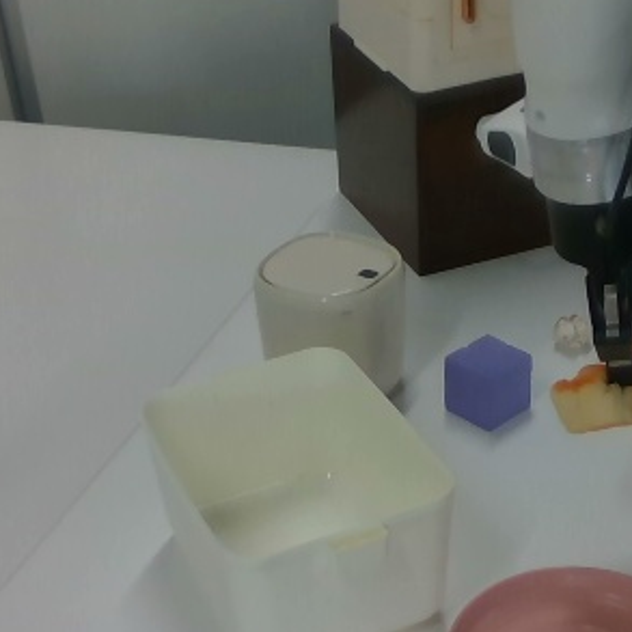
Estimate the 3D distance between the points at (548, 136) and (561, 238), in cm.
8.3
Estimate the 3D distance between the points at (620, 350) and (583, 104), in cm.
18.7
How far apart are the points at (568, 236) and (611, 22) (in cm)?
15.7
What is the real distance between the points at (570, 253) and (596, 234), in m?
0.028
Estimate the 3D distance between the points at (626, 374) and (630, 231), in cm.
13.8
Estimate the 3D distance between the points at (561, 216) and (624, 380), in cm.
15.9
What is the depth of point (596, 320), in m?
0.934
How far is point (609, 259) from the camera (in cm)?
87.4
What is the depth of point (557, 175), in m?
0.837
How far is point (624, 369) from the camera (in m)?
0.964
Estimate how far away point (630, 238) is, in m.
0.865
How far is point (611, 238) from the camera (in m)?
0.863
